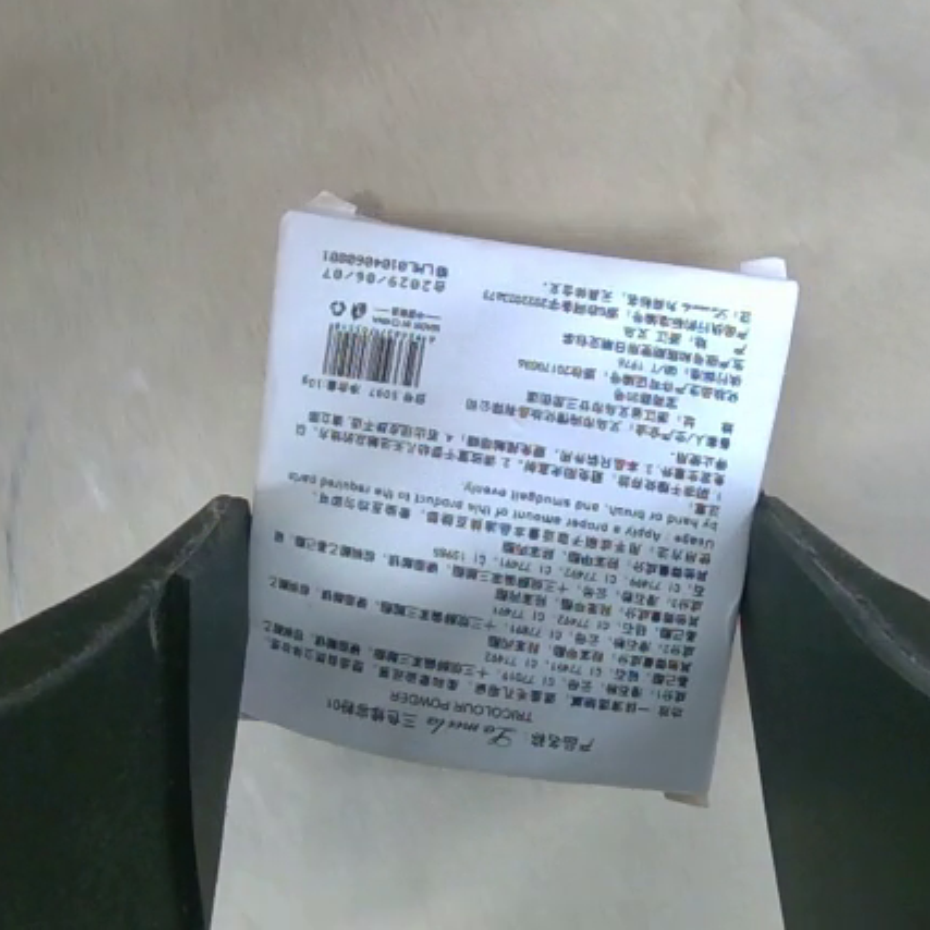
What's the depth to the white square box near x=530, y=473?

Depth: 13.5 cm.

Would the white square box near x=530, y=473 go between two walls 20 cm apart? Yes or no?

yes

